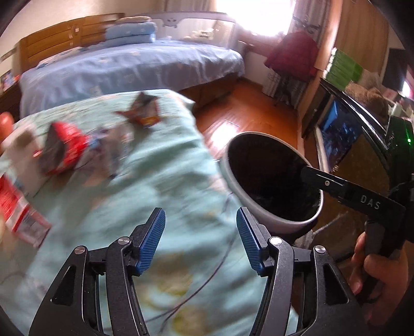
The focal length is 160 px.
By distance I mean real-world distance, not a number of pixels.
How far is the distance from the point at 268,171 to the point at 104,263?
360 millimetres

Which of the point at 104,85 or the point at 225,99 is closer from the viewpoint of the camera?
the point at 104,85

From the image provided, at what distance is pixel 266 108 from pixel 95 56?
1700 millimetres

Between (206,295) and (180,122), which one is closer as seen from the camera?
(206,295)

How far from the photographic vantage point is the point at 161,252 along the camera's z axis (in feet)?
0.39

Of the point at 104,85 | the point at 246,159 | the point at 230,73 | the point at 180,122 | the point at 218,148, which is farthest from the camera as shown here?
the point at 230,73

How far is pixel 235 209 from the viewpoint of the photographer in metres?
0.17

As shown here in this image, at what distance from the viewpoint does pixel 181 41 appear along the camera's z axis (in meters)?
1.46

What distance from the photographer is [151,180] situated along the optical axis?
0.548 feet

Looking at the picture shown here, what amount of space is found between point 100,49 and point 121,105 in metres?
1.50

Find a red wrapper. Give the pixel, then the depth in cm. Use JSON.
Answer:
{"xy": [64, 150], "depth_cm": 12.2}

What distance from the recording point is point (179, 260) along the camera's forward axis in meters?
0.12

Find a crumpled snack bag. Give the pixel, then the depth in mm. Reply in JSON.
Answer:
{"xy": [144, 110], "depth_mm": 213}

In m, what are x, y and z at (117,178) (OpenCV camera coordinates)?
(-0.089, 0.009, 0.158)

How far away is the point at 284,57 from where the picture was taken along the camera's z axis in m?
1.38

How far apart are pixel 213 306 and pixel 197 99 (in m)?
1.12

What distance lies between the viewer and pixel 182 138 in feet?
0.71

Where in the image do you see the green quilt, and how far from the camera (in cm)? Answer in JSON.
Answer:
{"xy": [160, 165], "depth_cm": 18.1}

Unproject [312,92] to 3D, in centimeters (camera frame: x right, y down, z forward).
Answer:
(117.4, -81.1, 121.1)

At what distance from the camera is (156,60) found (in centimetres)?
54.8
